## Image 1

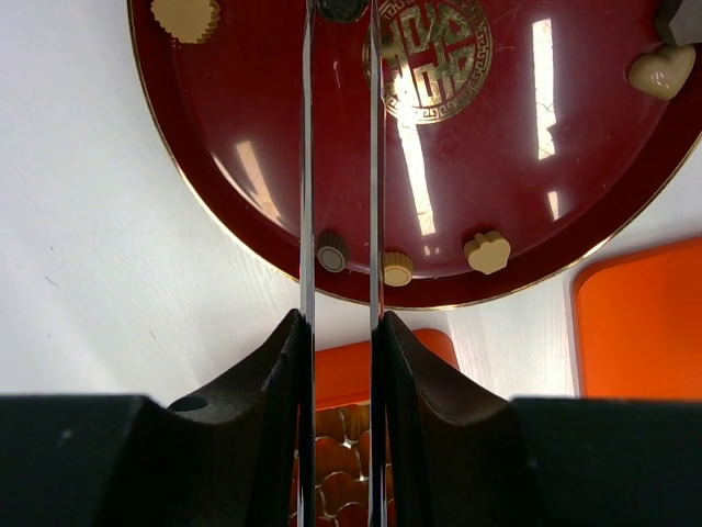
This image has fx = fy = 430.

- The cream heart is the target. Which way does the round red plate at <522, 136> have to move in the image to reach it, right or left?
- right
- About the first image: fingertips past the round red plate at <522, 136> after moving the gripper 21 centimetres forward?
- yep
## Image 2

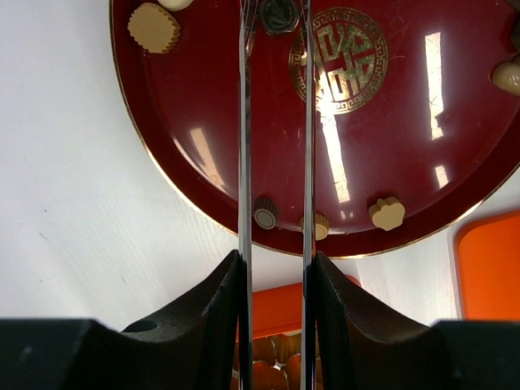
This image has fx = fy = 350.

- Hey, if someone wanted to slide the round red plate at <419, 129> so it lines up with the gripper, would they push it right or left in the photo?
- left
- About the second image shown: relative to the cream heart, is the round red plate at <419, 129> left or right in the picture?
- left
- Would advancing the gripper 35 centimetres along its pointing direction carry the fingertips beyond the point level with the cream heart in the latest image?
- yep
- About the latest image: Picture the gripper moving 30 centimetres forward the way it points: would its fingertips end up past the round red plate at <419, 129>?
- yep
